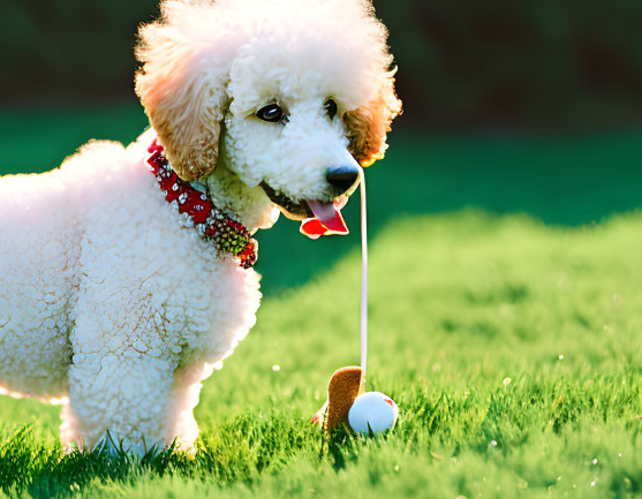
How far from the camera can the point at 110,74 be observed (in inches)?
458

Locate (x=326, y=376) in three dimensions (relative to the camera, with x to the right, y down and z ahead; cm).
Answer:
(2, 49, 437)

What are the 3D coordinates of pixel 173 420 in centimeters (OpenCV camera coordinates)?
(-43, 49, 322)

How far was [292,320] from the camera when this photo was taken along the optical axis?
5348mm

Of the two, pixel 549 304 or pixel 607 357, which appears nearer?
pixel 607 357

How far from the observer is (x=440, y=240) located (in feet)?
23.5

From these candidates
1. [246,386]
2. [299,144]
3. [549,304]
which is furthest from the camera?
[549,304]

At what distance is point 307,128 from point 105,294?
0.70m

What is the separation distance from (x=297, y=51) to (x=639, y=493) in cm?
142

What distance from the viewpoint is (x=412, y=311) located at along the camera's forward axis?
543 cm

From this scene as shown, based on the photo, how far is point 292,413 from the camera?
3613 mm

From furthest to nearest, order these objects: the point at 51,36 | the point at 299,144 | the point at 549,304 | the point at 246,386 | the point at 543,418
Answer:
1. the point at 51,36
2. the point at 549,304
3. the point at 246,386
4. the point at 543,418
5. the point at 299,144

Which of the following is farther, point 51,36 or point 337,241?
point 51,36

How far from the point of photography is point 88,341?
298 centimetres

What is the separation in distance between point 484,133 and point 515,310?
674 centimetres

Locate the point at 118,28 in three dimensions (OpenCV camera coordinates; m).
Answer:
(-2.11, -2.30, 11.40)

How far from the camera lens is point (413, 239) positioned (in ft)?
23.7

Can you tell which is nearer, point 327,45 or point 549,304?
point 327,45

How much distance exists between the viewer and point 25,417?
157 inches

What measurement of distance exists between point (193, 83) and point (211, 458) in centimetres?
107

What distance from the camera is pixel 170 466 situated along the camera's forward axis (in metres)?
3.03

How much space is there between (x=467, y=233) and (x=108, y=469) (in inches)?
187

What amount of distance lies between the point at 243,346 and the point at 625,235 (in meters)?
2.96
